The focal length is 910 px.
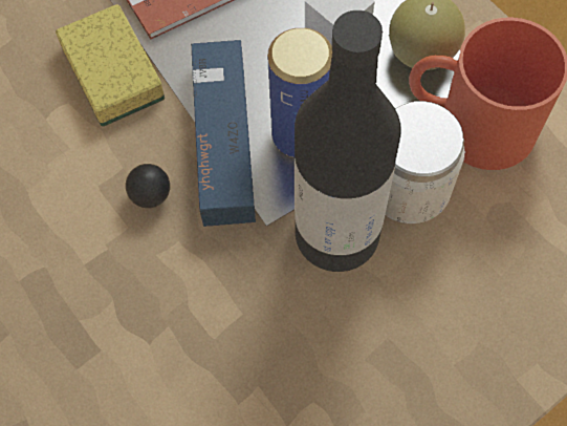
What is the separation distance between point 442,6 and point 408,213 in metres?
0.194

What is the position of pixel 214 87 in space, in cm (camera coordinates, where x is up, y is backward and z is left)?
(11.4, -83.2, 6.3)

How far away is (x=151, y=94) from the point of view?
0.855 metres

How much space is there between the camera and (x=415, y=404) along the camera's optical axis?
750 mm

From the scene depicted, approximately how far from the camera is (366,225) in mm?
717

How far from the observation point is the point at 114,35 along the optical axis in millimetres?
869

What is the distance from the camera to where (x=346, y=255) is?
76.4cm

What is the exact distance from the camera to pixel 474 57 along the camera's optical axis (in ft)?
2.665

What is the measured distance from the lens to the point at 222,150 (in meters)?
0.806

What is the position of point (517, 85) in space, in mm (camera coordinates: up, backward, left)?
(118, -850, -217)

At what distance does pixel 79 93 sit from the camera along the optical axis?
87.8cm

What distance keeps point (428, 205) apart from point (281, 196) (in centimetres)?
13.5

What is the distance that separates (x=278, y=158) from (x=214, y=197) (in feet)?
0.283

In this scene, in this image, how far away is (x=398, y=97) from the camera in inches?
34.17

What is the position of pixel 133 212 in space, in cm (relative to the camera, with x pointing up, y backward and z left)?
(0.0, -82.5, 13.6)
